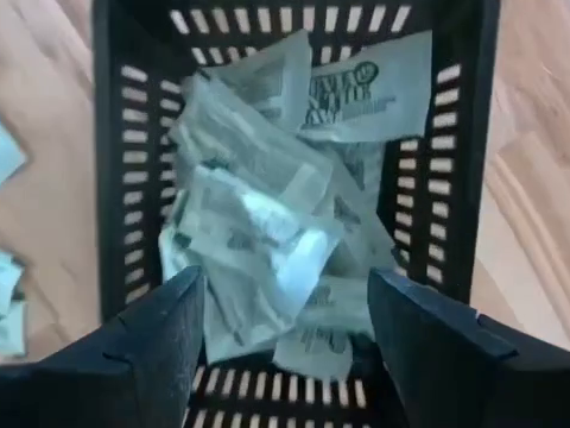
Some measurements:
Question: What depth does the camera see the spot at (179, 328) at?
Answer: Estimated at 8.0 cm.

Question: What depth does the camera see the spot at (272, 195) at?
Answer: Estimated at 13.4 cm.

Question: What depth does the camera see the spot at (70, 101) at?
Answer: Estimated at 16.9 cm.

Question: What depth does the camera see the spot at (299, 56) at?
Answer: Estimated at 13.1 cm.

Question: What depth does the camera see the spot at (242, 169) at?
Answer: Estimated at 13.7 cm.

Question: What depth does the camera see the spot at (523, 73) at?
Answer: Estimated at 15.9 cm.

